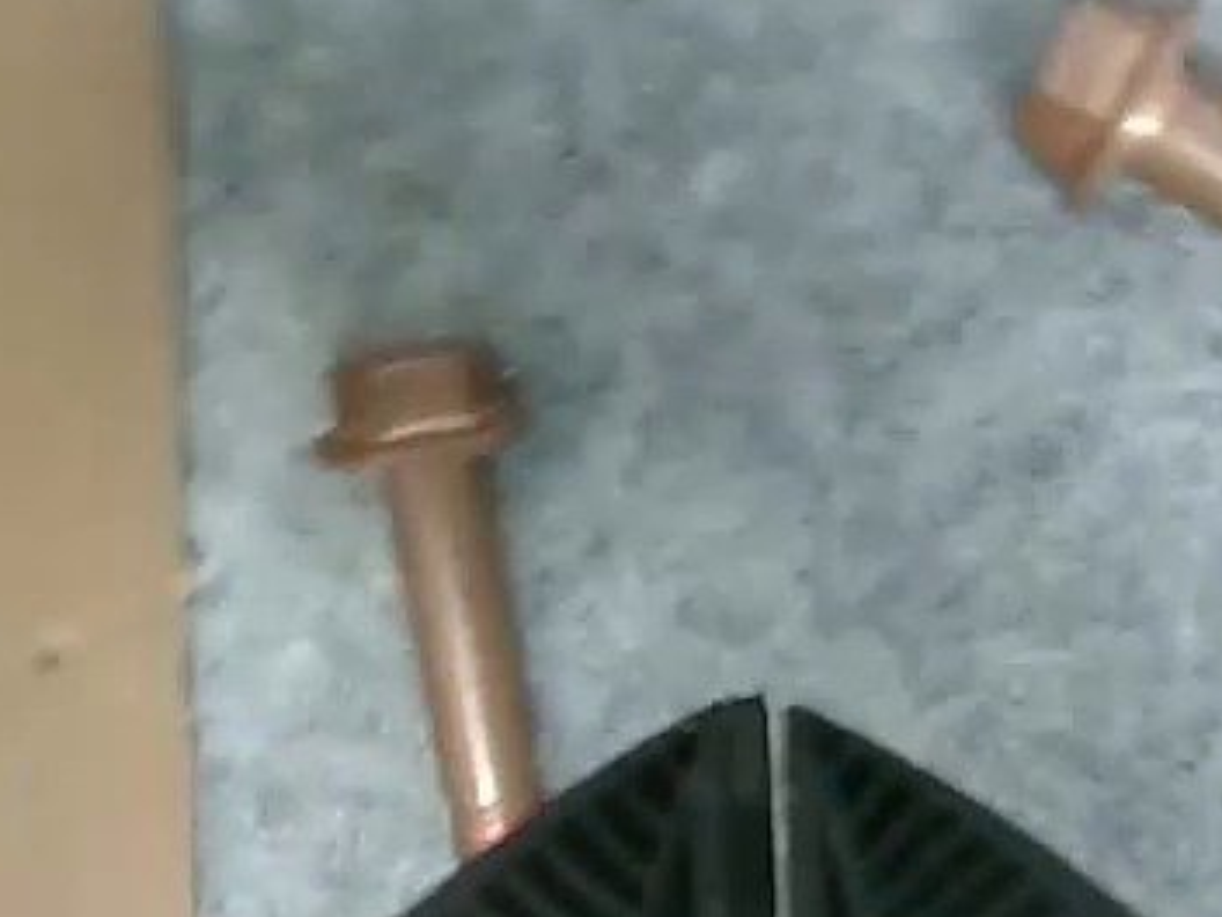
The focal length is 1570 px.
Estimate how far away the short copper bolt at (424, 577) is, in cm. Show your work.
Physical size ≈ 4.4 cm
Edges: (407, 344), (441, 791)
Apparent size = √((441 - 407)² + (791 - 344)²) = 448 px
Distance = focal length · physical size / apparent size = 1570 · 4.4 / 448 = 15.4 cm
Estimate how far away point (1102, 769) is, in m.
0.148
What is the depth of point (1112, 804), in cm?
14.9
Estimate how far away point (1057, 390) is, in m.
0.141
